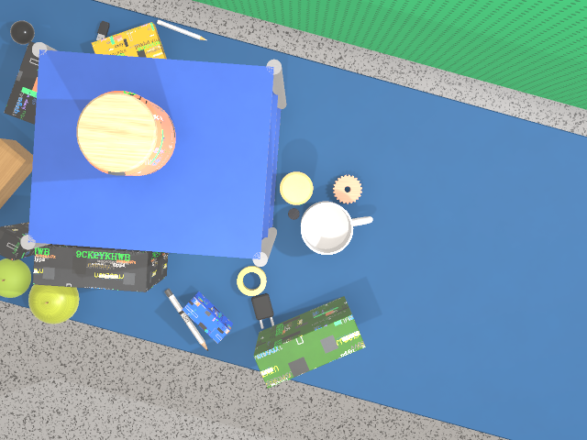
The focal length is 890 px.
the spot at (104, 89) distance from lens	1.03 metres
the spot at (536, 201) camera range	1.55 metres
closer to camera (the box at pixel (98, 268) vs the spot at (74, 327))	the box at pixel (98, 268)
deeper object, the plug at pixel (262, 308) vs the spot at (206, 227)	the plug at pixel (262, 308)
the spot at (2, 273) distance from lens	1.50 metres
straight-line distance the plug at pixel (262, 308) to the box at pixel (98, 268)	0.33 metres
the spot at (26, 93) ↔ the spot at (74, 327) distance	1.12 metres
